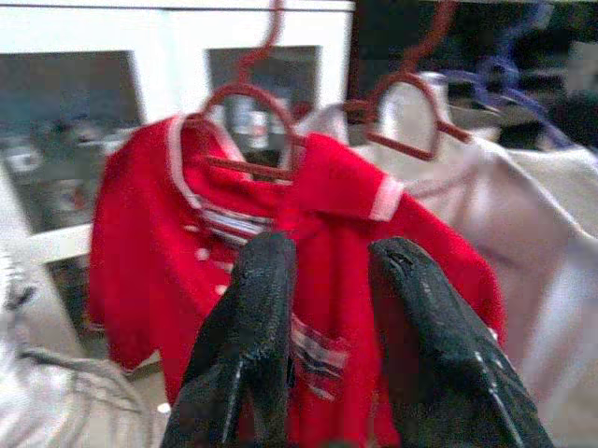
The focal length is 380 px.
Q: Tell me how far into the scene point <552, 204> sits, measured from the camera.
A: Roughly 26.1cm.
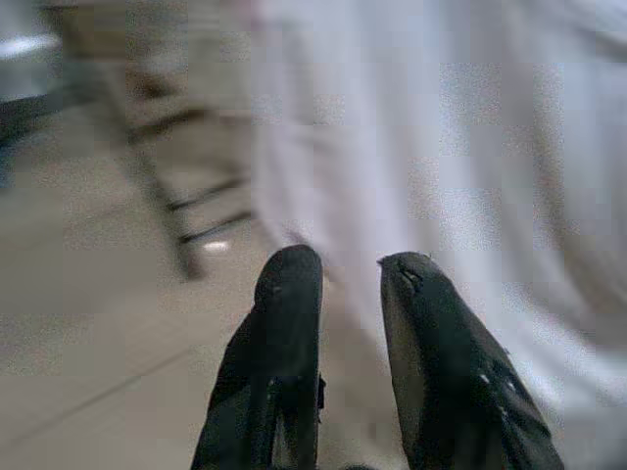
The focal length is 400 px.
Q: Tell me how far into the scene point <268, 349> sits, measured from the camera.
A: Roughly 6.6cm.
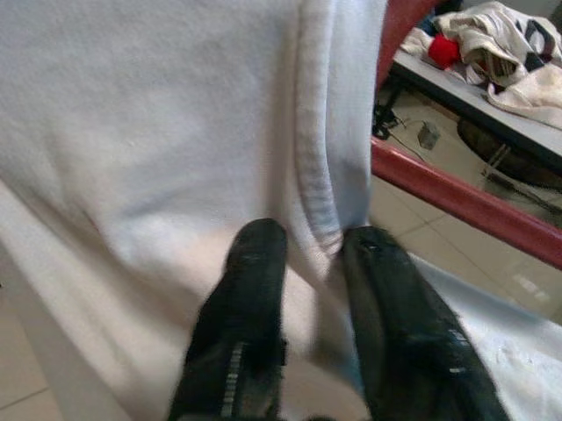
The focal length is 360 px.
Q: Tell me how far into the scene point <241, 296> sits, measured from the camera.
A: Roughly 6.8cm.
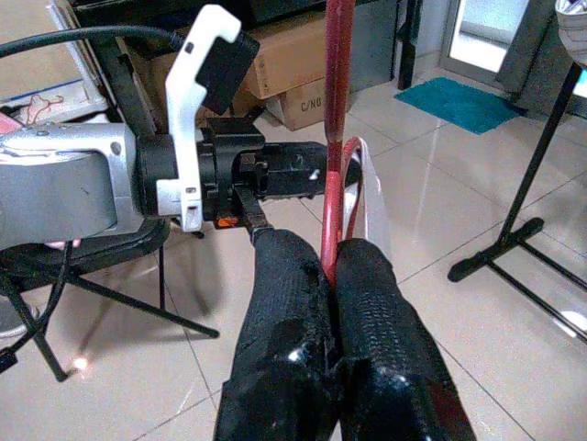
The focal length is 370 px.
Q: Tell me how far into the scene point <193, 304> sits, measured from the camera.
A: Roughly 110.1cm.
